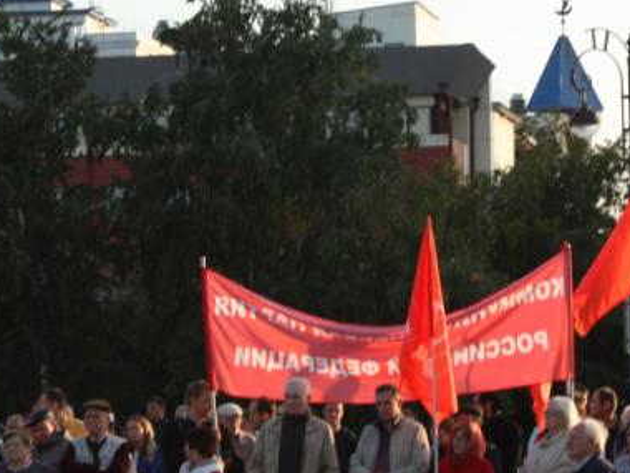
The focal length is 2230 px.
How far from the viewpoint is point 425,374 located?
18.2 meters

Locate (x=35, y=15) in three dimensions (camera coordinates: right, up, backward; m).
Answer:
(-8.49, 6.70, -68.11)

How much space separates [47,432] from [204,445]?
1.83 meters

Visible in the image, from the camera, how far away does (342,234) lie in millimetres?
55420

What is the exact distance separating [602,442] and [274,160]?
41.8 m

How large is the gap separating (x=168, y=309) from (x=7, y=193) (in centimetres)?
557

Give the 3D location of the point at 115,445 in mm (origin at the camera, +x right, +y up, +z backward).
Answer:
(-1604, -1678, -17909)

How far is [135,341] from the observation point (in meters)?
61.8

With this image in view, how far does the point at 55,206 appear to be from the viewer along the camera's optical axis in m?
60.8

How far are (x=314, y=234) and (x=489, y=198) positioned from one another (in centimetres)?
1584

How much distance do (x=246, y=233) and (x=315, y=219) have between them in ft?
7.30

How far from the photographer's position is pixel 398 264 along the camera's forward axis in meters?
56.1

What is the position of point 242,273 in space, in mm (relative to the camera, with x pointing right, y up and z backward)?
(-1828, -926, -56515)

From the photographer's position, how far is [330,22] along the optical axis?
56643 mm

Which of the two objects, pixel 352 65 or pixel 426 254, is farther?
pixel 352 65

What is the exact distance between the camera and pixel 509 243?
68.6m

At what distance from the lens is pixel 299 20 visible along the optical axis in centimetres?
5614

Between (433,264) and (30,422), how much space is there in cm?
381

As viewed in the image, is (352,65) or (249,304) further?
(352,65)

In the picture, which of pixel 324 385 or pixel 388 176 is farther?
pixel 388 176

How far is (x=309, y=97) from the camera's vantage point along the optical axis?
56.2 m
